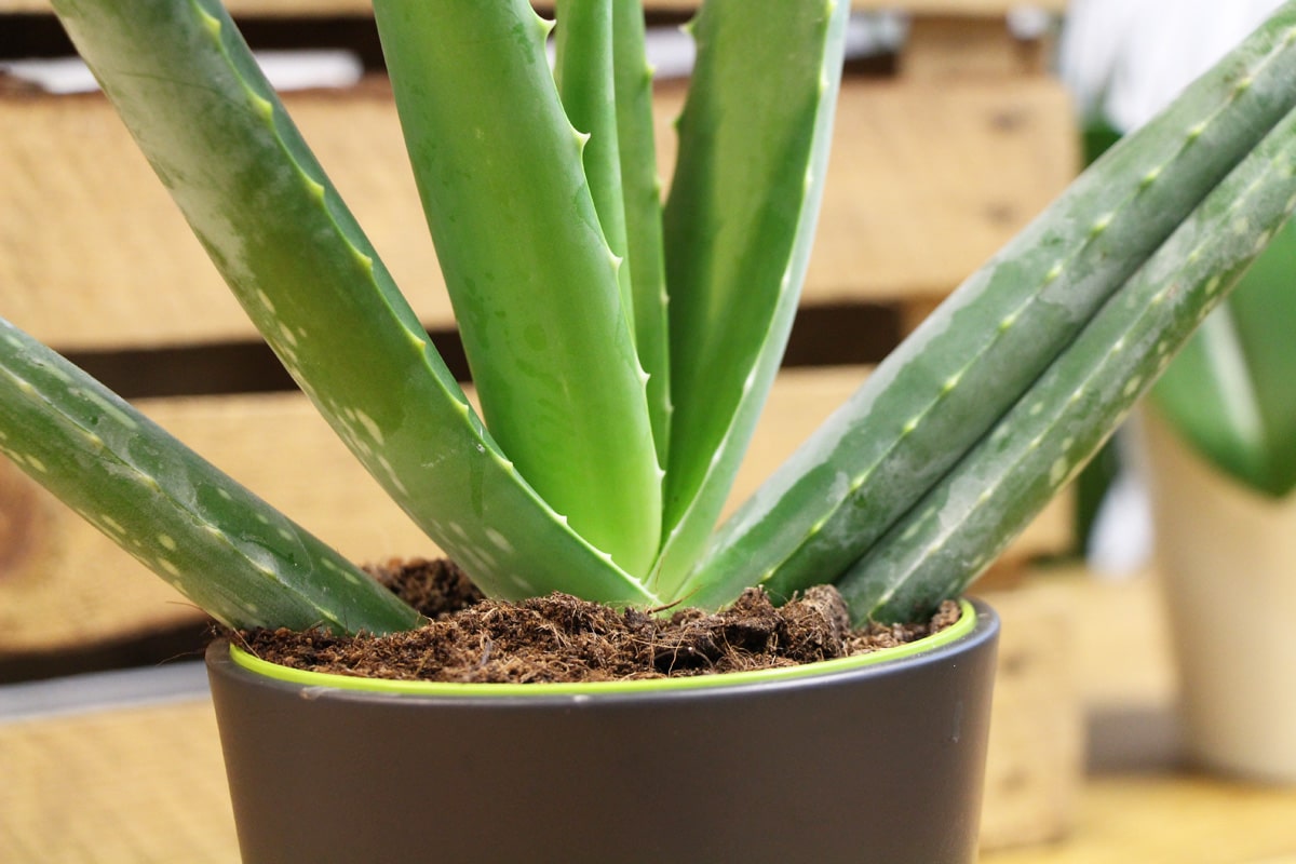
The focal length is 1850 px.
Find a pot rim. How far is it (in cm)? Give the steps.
Pixel: (602, 689)
Opposite edges: (232, 663), (990, 611)
Span in the image = sqrt((990 - 232)**2 + (663 - 611)**2) = 760 px
Physical span ~ 13.5 cm
Depth = focal length * physical span / span in the image = 1850 * 13.5 / 760 = 32.9 cm
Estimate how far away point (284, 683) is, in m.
0.33
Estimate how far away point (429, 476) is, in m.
0.35
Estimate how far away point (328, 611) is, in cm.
36.6
